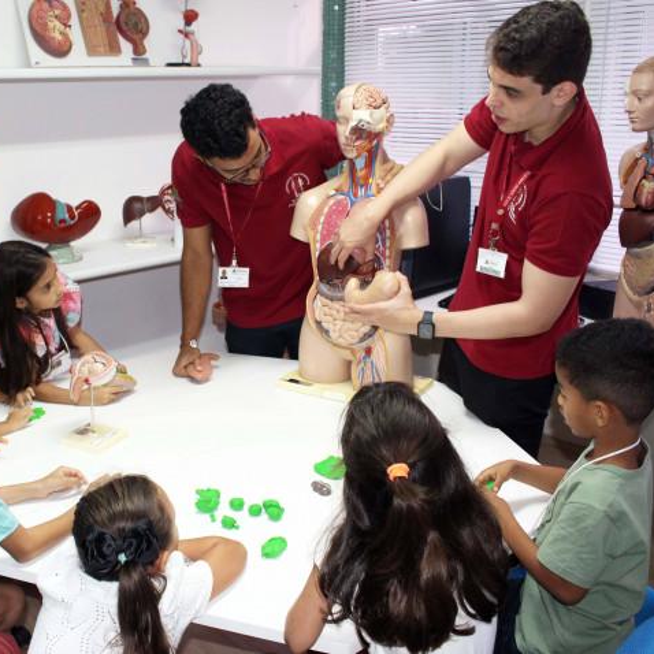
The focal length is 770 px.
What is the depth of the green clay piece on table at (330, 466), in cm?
178.3
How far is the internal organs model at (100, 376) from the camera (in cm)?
206.4
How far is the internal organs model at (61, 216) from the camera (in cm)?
274.1
